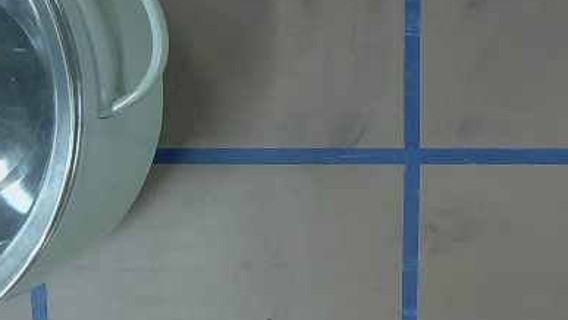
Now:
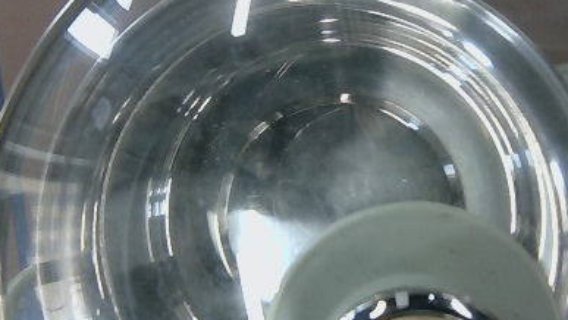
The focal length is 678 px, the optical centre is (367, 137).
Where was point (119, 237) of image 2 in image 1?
out of view
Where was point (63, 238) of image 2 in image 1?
out of view
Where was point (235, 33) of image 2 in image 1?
out of view
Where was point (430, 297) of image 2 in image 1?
out of view
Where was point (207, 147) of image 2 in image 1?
out of view
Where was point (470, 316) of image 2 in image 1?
out of view
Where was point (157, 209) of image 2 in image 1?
out of view
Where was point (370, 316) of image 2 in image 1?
out of view
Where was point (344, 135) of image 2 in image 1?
out of view
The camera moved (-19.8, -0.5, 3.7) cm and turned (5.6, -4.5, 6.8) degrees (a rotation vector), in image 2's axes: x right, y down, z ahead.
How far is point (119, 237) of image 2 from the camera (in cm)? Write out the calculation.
Match in image 1: out of view, so can't triangulate
Estimated depth: about 23.4 cm
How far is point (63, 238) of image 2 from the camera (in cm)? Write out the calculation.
Match in image 1: out of view, so can't triangulate
Estimated depth: about 21.9 cm
